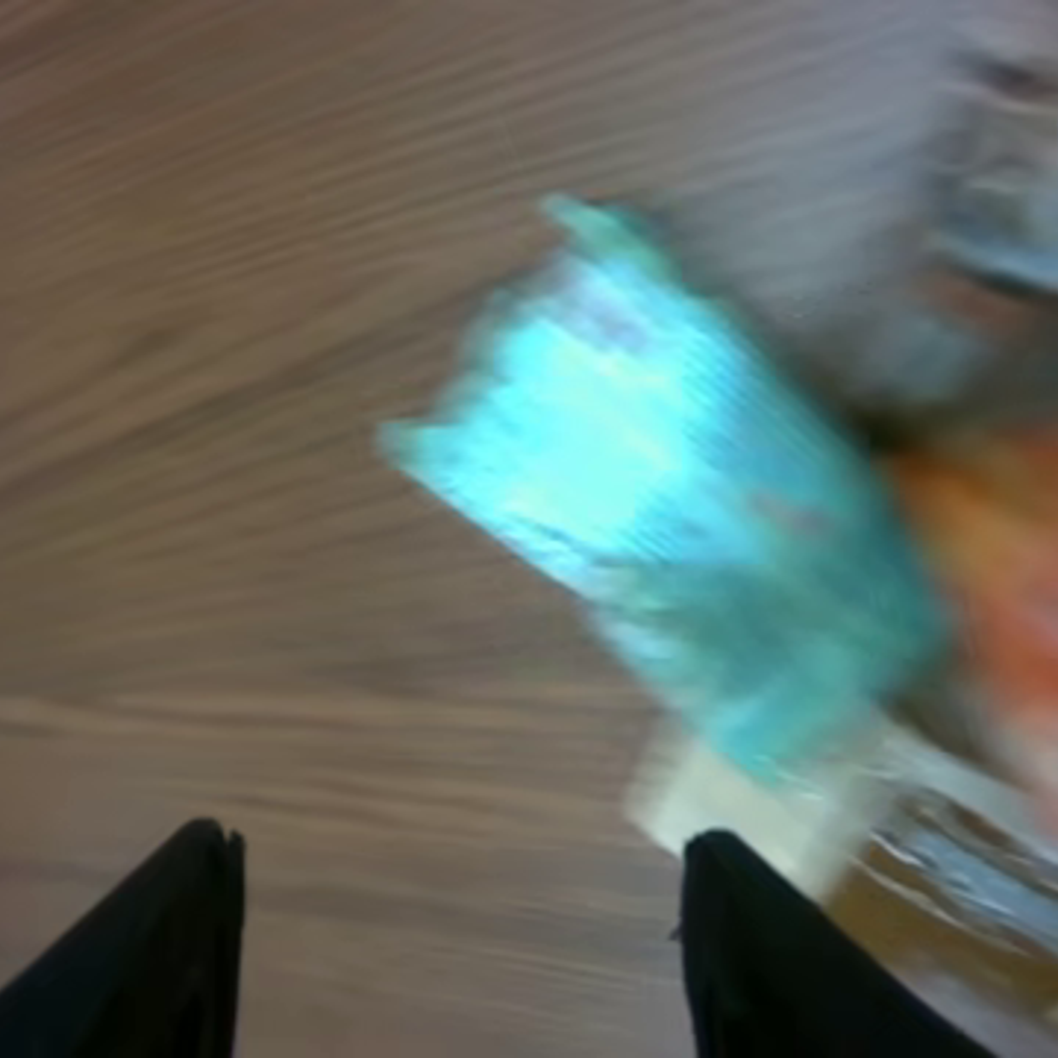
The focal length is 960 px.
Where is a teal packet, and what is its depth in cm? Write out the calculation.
Pixel: (621, 442)
Edges: (485, 314), (900, 686)
Span in the image = sqrt((900 - 485)^2 + (686 - 314)^2) = 557 px
True span: about 12.9 cm
Distance = focal length * true span / span in the image = 960 * 12.9 / 557 = 22.2 cm
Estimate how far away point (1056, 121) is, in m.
0.176
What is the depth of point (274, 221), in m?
0.258
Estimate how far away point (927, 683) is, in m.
0.200
